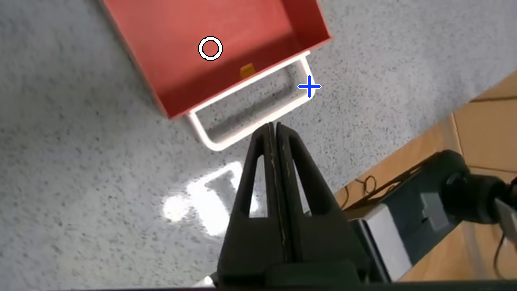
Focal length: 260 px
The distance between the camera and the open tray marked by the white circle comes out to 0.296 m.
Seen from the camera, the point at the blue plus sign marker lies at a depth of 0.308 m.
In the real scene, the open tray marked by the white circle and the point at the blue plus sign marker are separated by 0.123 m, point to point.
